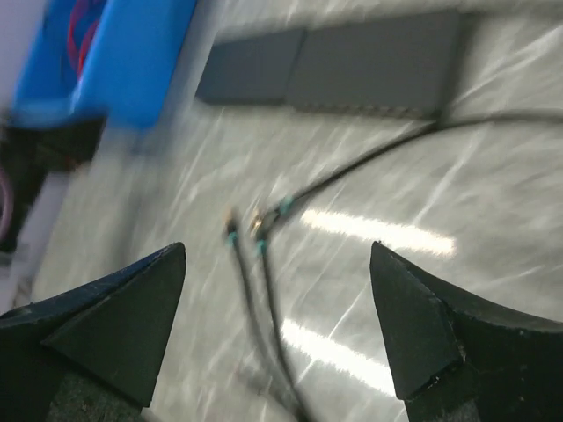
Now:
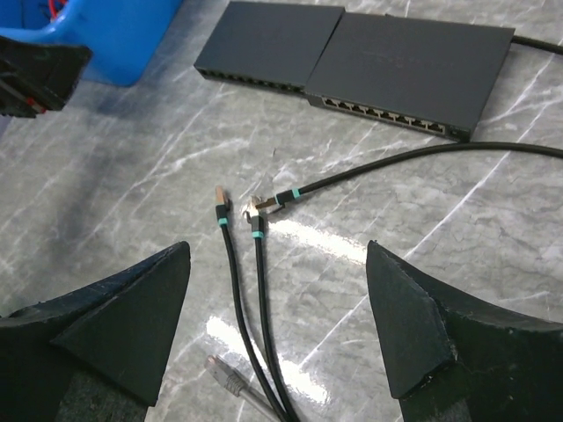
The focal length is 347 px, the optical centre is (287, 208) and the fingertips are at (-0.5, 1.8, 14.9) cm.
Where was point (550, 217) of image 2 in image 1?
[537, 185]
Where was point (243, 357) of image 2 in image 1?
[261, 360]
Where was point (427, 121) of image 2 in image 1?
[402, 107]
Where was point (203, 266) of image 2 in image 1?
[222, 281]
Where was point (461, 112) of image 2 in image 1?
[430, 94]
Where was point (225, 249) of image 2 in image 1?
[237, 263]
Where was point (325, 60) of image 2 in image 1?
[298, 71]
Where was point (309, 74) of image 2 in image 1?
[285, 85]
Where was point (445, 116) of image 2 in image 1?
[417, 100]
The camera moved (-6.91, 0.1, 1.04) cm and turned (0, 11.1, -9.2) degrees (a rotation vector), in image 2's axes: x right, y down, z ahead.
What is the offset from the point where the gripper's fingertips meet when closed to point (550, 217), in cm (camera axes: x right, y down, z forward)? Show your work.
Same point in image 1: (537, 185)
Lens distortion: small
Corrected for the turn = (537, 185) rotated by (0, -11.1, 9.2) degrees = (447, 218)
Disparity in x = 447 − 550 = -103 px
Pixels from centre = 447 − 287 = 160 px
Depth = (focal length × move right − pixels from centre × move ahead) / disparity = (347 × (-6.91) − 160 × 1.04) / (-103) = (-2397.77 − 166.4) / (-103) = -2564.17 / (-103) = 24.9 cm
Right of the camera ≈ 19.1 cm
Down from the camera ≈ 0.6 cm
Offset = (right, down, depth) − fingertips = (19.1, 0.6, 24.9) − (-0.5, 1.8, 14.9) = (19.6, -1.2, 10.0) cm
Would the fingertips close on that exact spot? no
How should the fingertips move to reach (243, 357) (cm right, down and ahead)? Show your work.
Same point in image 1: (261, 360)
Lens distortion: small
Corrected for the turn = (261, 360) rotated by (0, -11.1, 9.2) degrees = (166, 354)
Disparity in x = 166 − 243 = -77 px
Pixels from centre = 166 − 287 = -121 px
Depth = (focal length × move right − pixels from centre × move ahead) / disparity = (347 × (-6.91) − (-121) × 1.04) / (-77) = (-2397.77 − (-125.84)) / (-77) = -2271.93 / (-77) = 29.5 cm
Right of the camera = (x − centre x) × depth / focal length = (243 − 287) × 29.5 / 347 = -3.7 cm
Down from the camera = (y − centre y) × depth / focal length = (357 − 208) × 29.5 / 347 = 12.7 cm
Offset = (right, down, depth) − fingertips = (-3.7, 12.7, 29.5) − (-0.5, 1.8, 14.9) = (-3.2, 10.9, 14.6) cm
Would the fingertips close on that exact spot? no
